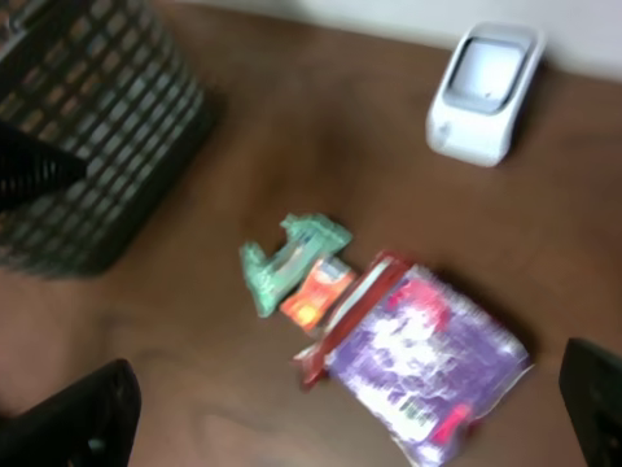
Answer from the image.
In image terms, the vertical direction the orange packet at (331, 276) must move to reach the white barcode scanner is up.
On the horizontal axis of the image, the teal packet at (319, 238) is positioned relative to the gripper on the left.
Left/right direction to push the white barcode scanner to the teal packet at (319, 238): left.
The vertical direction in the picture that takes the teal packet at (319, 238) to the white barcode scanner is up.
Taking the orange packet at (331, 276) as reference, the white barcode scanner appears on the right side in the photo.
